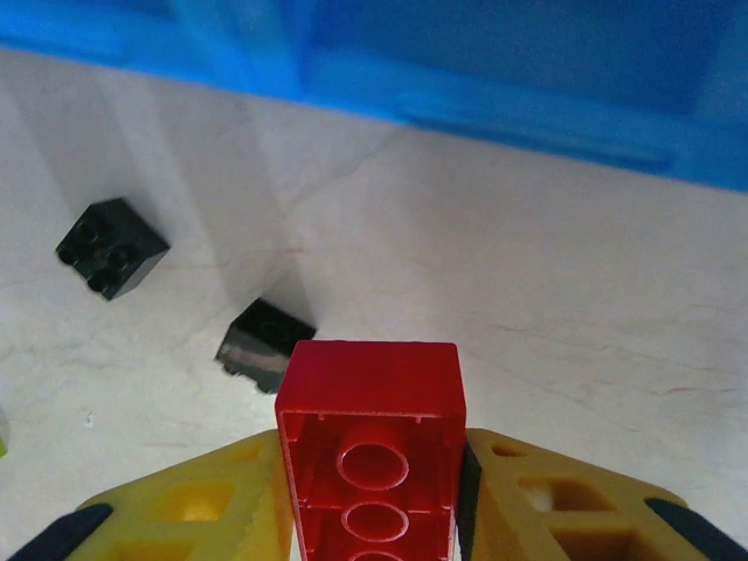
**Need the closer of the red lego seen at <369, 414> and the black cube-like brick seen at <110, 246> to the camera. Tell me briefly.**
The red lego.

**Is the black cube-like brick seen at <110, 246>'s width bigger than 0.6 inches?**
yes

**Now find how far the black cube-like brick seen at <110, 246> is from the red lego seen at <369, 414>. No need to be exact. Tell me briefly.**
~6 inches

